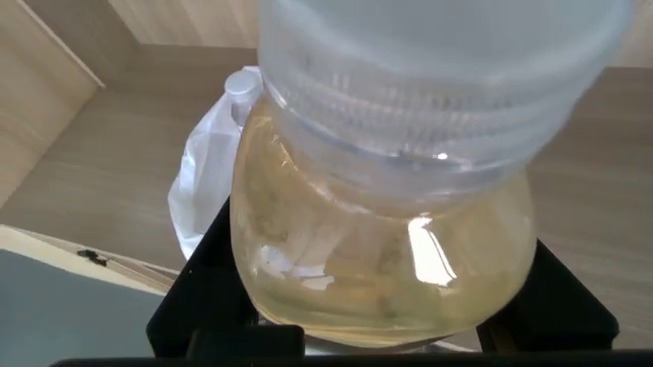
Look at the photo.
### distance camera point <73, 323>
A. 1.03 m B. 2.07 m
A. 1.03 m

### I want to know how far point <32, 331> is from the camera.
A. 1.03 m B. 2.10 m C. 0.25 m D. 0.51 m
A. 1.03 m

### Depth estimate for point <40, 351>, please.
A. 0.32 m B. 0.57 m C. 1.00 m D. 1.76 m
C. 1.00 m

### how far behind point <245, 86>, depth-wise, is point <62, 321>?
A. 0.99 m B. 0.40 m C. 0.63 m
C. 0.63 m

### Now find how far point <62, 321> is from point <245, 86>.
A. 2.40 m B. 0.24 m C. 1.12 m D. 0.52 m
C. 1.12 m

